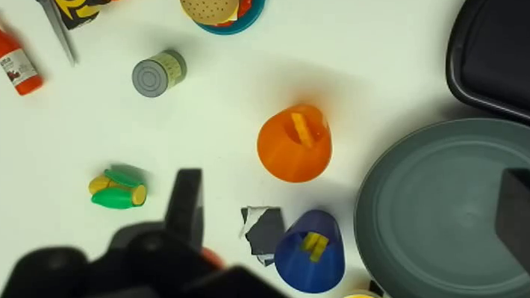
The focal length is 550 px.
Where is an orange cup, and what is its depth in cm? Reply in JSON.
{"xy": [292, 145], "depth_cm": 63.6}
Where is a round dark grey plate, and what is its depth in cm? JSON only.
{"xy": [434, 205], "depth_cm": 62.3}
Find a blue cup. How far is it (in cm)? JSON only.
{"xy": [310, 269], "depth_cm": 63.2}
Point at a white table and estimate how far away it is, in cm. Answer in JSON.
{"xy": [45, 145], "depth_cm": 74.4}
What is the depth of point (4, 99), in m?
0.742
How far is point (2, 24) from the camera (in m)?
0.709
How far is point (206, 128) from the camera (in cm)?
67.4
